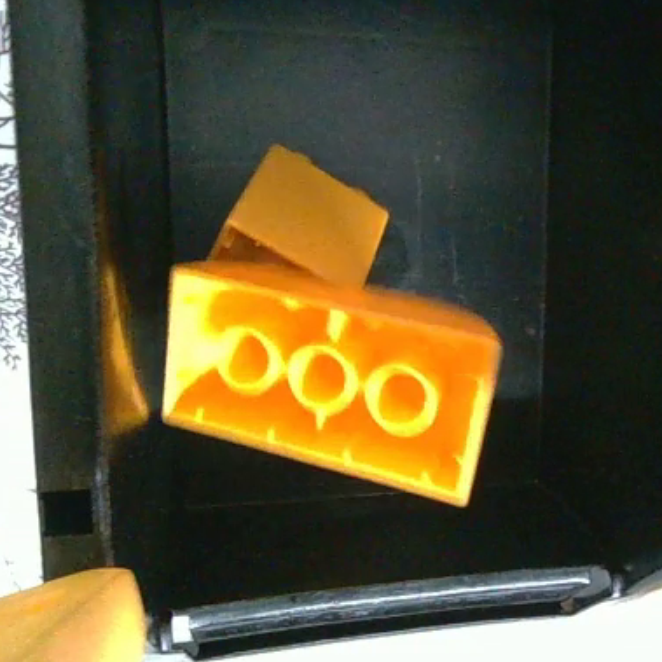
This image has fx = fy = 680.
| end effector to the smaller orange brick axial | 0.080 metres. |
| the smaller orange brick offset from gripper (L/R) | Left by 0.026 metres. |
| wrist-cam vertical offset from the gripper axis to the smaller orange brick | Up by 0.032 metres. |
